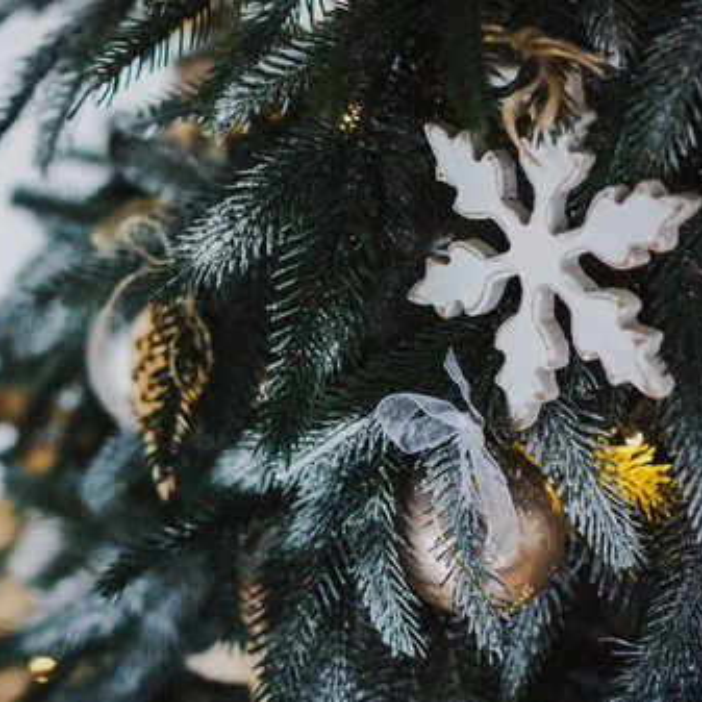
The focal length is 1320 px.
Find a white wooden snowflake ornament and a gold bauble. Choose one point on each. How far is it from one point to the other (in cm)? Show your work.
White wooden snowflake ornament: at (553, 265), depth ≈ 43.3 cm
Gold bauble: at (507, 567), depth ≈ 46.2 cm
Difference across the image ≈ 10.4 cm
Depth difference = 46.2 − 43.3 = 2.9 cm
Straight-line distance = √(difference across the image² + depth difference²) = √(10.4² + 2.9²) = 10.8 cm
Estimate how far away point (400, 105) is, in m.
0.475
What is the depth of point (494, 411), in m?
0.469
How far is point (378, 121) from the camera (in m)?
0.469
